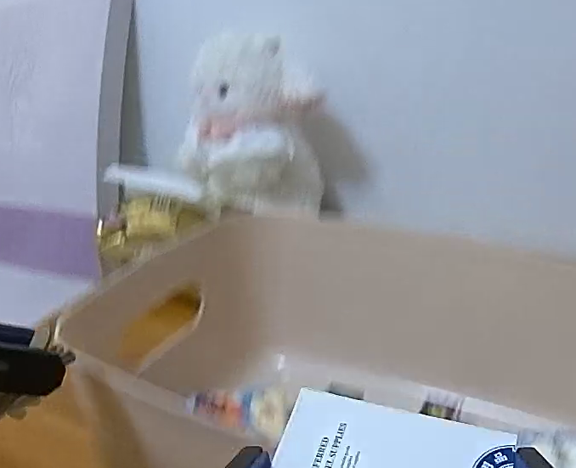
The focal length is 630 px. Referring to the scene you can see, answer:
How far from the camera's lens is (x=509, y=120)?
615 mm

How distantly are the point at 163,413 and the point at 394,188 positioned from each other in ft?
1.659

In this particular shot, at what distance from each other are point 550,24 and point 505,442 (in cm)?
54.1

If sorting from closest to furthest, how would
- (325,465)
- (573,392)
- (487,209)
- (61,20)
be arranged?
(325,465) → (573,392) → (487,209) → (61,20)

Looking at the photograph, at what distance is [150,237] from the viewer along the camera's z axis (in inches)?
23.42

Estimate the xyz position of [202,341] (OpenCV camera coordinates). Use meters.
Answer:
(-0.058, 0.071, 0.426)

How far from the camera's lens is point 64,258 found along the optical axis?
83.9 cm

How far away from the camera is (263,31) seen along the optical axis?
71.4cm

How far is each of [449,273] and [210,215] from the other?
26.9 cm

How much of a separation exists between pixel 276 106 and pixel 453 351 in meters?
0.336

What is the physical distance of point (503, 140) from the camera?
62.5 cm

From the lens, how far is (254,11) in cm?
70.9

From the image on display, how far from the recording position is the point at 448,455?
0.129 m

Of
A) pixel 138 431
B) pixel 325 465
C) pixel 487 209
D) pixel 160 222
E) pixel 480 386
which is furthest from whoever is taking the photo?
pixel 487 209

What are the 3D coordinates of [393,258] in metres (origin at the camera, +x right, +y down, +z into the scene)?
(0.066, 0.015, 0.398)

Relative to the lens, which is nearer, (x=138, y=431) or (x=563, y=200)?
(x=138, y=431)

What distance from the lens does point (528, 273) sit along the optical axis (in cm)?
35.6

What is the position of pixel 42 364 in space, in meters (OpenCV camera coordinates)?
(-0.097, 0.047, 0.231)

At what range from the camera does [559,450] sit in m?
0.325

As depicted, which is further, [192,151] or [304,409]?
[192,151]

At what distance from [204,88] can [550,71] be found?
34.8 cm

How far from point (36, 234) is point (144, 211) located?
0.328 m

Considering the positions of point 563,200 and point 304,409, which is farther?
point 563,200
